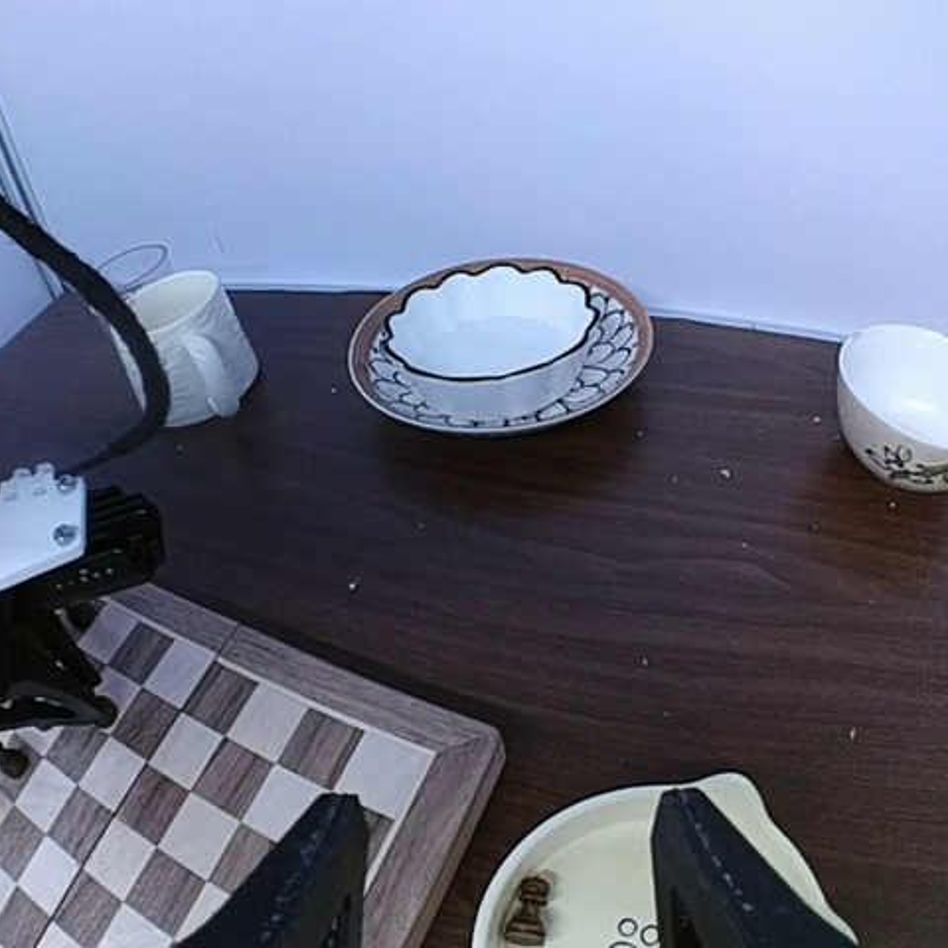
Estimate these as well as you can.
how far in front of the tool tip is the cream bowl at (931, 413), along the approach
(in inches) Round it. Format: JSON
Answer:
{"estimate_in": 12}
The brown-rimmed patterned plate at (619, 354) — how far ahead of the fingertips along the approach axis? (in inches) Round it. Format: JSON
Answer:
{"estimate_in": 14}
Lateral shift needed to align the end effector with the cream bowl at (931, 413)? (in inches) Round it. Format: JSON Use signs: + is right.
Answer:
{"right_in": 11}
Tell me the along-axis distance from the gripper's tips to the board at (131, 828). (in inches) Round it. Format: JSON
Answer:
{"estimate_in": 4}
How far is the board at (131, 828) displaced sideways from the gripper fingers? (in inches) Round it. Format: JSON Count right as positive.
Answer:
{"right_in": -6}
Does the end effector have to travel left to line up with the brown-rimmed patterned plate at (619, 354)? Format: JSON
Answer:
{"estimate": false}
